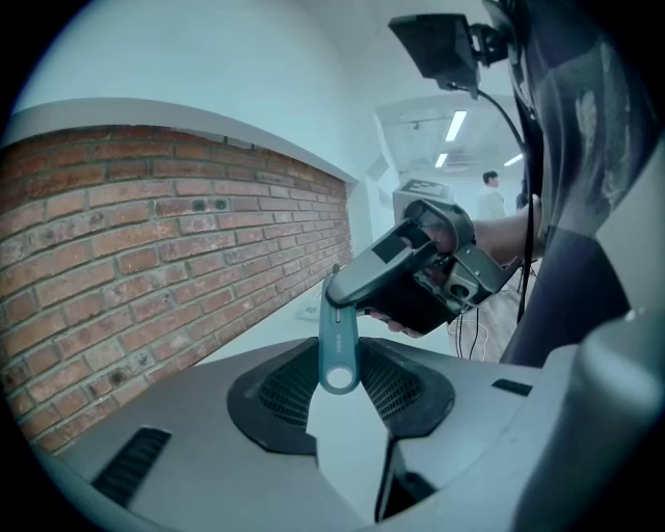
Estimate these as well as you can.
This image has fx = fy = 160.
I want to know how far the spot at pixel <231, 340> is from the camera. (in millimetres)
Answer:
427 mm
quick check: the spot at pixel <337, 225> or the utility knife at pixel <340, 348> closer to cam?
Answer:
The utility knife at pixel <340, 348>
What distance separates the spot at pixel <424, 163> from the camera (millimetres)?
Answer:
4276 mm
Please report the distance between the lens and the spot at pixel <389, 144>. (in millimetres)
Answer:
3171 mm
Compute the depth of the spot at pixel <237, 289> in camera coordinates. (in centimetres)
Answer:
46.5 cm
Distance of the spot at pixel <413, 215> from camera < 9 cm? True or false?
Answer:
False
